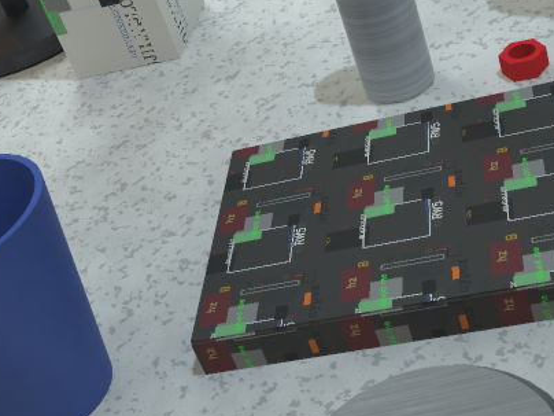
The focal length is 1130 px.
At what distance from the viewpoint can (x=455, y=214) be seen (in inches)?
17.22

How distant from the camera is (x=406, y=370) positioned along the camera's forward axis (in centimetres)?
40.4

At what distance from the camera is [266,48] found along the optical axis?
638 millimetres

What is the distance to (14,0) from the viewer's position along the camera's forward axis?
0.76m

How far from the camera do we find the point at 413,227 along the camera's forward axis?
440mm

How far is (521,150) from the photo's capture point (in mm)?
457

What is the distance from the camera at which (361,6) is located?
20.40 inches
